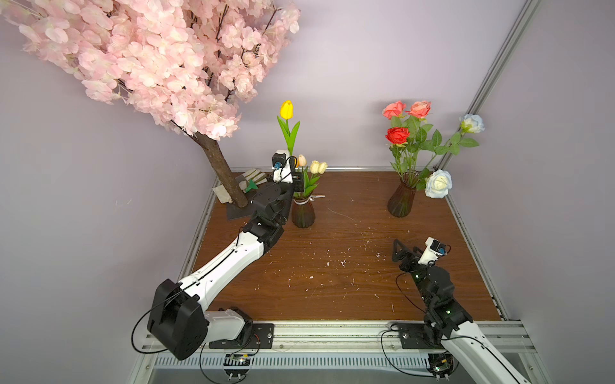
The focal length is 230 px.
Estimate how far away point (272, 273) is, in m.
0.888
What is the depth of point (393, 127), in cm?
82.7
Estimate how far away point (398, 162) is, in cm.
86.7
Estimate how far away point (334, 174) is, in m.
1.219
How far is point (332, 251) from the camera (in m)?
0.940
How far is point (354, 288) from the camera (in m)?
0.848
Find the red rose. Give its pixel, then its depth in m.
(397, 137), 0.792 m
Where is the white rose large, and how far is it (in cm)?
(437, 186), 70.6 cm
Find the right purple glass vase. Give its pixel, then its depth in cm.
(401, 201), 97.5 cm
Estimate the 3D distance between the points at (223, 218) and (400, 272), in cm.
77.7
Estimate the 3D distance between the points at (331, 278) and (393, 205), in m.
0.409
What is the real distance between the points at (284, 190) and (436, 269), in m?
0.469
